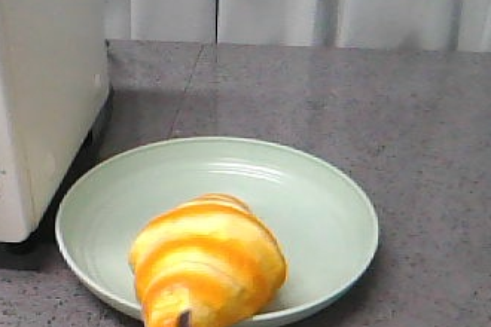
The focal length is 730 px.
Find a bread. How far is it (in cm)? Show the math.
Position in the image: (206, 257)
Edge pixels: (137, 297), (271, 234)
Apparent size = sqrt((271 - 137)^2 + (297 - 234)^2) = 148 px
Real size ≈ 7.6 cm
Depth = focal length * real size / apparent size = 730 * 7.6 / 148 = 37.5 cm
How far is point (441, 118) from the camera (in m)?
0.605
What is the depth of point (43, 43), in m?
0.424
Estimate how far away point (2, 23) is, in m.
0.365
